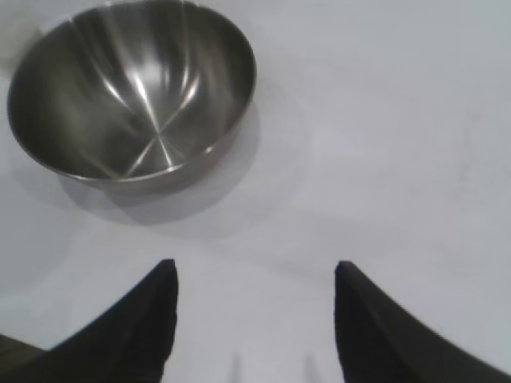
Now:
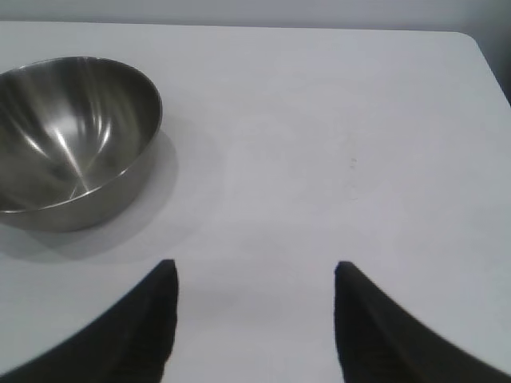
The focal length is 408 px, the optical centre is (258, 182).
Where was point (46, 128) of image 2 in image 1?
[127, 72]
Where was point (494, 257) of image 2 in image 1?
out of view
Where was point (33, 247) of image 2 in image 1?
[103, 202]
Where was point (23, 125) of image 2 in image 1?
[103, 67]
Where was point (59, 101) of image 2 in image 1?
[144, 45]
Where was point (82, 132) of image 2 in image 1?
[165, 82]
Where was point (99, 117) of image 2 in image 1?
[186, 69]
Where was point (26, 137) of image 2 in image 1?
[105, 81]
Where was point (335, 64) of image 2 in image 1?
[467, 33]
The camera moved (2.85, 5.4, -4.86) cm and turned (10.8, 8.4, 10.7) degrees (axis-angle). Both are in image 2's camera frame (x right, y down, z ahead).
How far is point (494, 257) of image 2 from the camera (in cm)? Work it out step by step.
In image 1: out of view, so can't triangulate
Depth by eye ≈ 36.1 cm
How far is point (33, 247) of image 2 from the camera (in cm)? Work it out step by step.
In image 1: (103, 202)
Lens distortion: small
Without the rotation = (103, 202) rotated by (-10.8, -8.4, -10.7) degrees = (38, 323)
Disparity in y = 323 − 247 = 76 px
Pixels from centre = 323 − 182 = 141 px
Depth = (focal length × move down − pixels from centre × move ahead) / disparity = (408 × 5.4 − 141 × (-4.86)) / 76 = (2203.2 − (-685.26)) / 76 = 2888.46 / 76 = 38.0 cm
